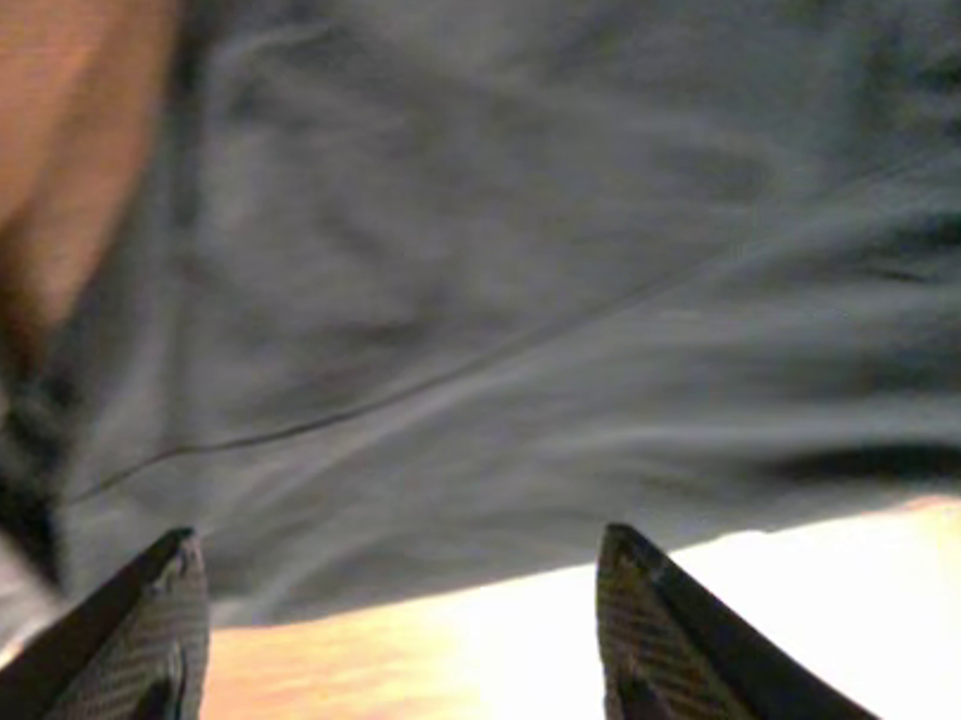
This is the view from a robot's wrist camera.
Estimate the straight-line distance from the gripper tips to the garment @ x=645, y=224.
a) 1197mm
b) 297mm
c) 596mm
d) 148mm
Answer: d
